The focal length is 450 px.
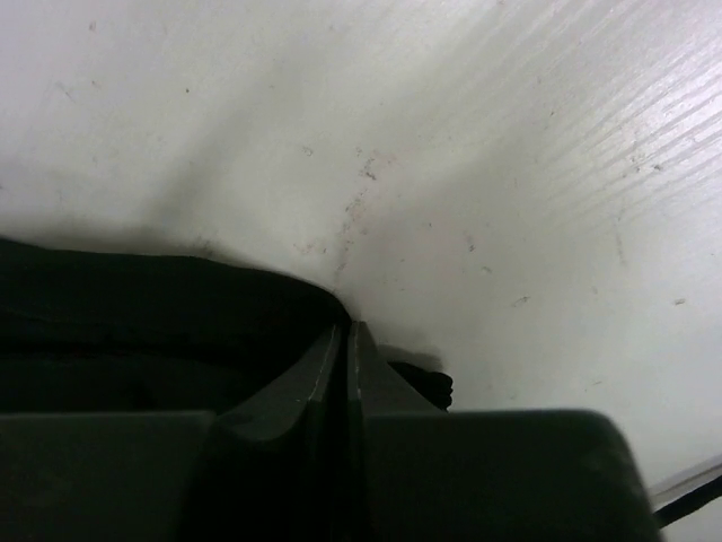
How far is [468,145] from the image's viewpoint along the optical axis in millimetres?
112

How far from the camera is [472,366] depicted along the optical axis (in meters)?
0.149

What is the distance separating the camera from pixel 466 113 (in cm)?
10.8

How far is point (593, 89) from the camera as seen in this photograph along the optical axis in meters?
0.099

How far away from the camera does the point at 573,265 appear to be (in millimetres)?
122

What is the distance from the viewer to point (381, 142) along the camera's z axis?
0.116 metres

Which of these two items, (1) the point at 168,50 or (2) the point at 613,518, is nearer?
(2) the point at 613,518

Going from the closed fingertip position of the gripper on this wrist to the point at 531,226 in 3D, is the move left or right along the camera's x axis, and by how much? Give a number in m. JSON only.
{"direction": "right", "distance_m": 0.050}

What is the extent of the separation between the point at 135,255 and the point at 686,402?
0.183 metres

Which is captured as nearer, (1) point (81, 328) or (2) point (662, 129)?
(2) point (662, 129)

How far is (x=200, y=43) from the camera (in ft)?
0.371

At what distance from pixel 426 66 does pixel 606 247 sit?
2.61 inches

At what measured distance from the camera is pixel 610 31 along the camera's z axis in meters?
0.093

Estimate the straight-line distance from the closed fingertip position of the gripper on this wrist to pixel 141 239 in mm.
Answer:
77

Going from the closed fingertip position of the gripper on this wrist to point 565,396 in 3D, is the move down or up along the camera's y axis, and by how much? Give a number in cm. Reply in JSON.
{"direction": "down", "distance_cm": 2.1}

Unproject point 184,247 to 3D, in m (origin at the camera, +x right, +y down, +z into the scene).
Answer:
(-0.060, -0.009, 0.149)

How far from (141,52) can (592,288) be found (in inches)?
5.47

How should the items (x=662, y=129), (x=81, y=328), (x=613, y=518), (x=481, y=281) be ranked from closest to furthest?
1. (x=613, y=518)
2. (x=662, y=129)
3. (x=481, y=281)
4. (x=81, y=328)

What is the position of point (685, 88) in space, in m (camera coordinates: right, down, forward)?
(0.070, -0.040, 0.095)

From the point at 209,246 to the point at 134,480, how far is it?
12.4 centimetres

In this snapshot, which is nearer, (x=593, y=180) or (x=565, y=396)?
(x=593, y=180)

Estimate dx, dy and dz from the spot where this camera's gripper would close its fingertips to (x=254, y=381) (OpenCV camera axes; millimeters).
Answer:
(-33, 18, 5)

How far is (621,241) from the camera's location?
0.116 m

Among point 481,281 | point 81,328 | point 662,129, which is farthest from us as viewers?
point 81,328

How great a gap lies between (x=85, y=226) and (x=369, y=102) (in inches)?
4.36

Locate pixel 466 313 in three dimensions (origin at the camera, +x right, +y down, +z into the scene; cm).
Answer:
(3.2, 1.2, 13.8)

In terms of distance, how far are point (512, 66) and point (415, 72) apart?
0.022 meters
